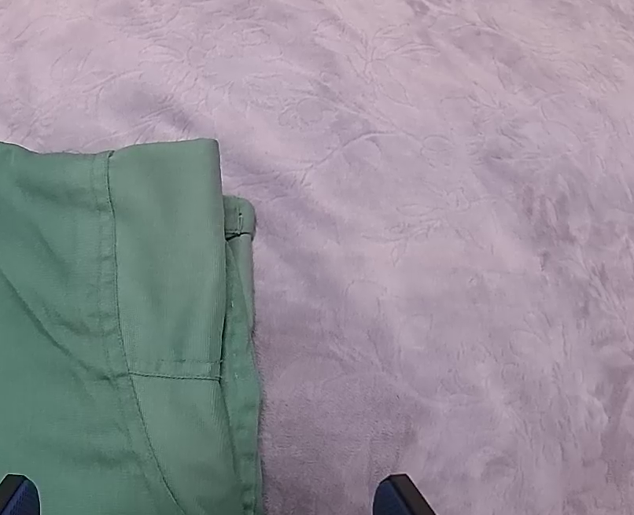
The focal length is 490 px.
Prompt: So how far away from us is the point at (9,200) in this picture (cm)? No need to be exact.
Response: It's 23 centimetres away.

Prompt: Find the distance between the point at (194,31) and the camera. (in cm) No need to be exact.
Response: Close to 35 centimetres.

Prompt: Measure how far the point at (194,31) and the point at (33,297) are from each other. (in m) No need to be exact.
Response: Around 0.25 metres.

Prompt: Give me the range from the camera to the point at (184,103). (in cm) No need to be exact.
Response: That's 33 centimetres.

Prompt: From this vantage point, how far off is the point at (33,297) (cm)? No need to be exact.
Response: 21 centimetres.

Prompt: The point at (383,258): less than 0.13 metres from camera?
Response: no

